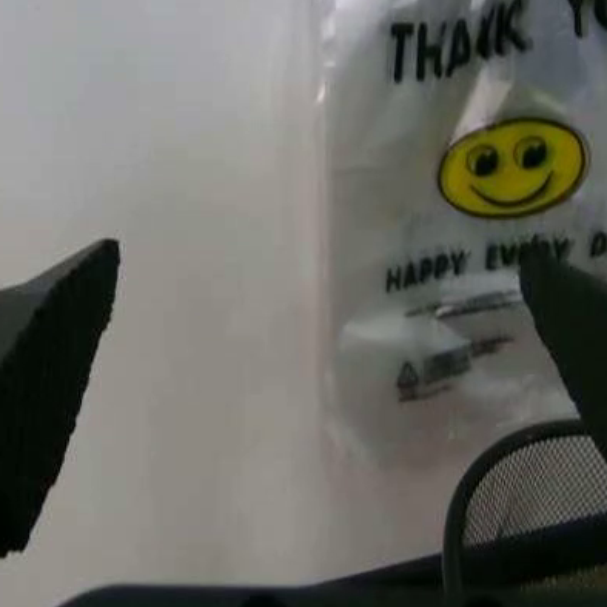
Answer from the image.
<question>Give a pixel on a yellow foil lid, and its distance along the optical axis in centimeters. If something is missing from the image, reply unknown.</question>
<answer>unknown</answer>
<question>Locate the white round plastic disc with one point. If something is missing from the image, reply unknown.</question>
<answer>unknown</answer>
